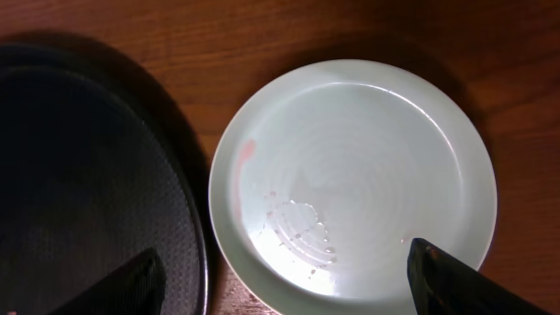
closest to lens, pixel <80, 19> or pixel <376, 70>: Pixel <376, 70>
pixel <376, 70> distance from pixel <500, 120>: 0.09 m
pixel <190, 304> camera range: 0.26 m
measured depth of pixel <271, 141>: 0.24 m
